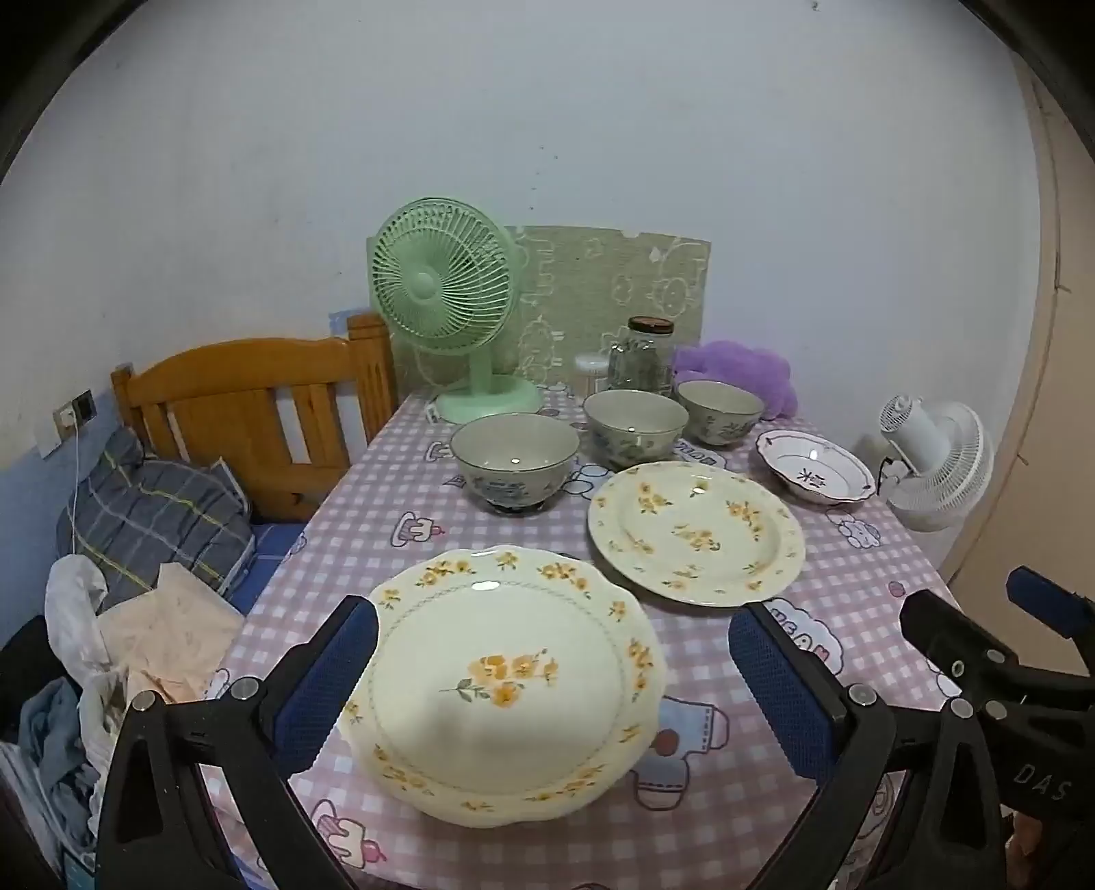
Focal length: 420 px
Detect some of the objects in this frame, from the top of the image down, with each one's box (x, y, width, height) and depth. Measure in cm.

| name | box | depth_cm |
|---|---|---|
| green electric fan | [369, 198, 173, 226] | 44.3 |
| wooden headboard | [112, 313, 285, 207] | 72.4 |
| glass jar | [608, 316, 67, 80] | 60.9 |
| purple plush toy | [673, 341, 124, 79] | 62.0 |
| ceramic bowl | [678, 380, 86, 67] | 48.8 |
| ceramic bowl | [583, 390, 105, 77] | 52.1 |
| ceramic bowl | [450, 413, 130, 96] | 44.9 |
| white shallow bowl | [757, 429, 119, 77] | 49.7 |
| yellow floral plate | [588, 462, 217, 145] | 39.0 |
| yellow floral plate | [338, 546, 327, 282] | 25.5 |

